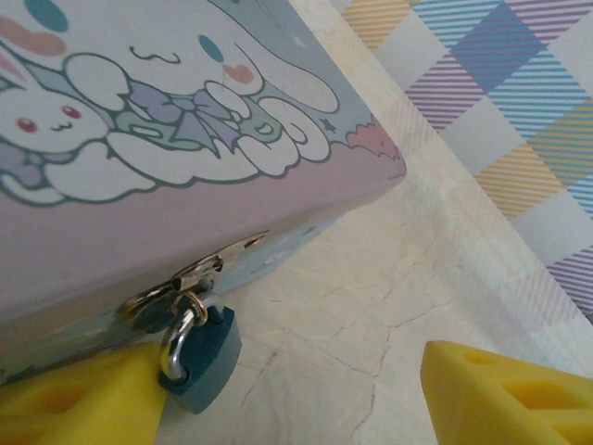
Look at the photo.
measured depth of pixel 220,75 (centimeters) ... 7
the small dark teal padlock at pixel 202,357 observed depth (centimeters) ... 8
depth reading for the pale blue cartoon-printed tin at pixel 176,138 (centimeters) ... 6
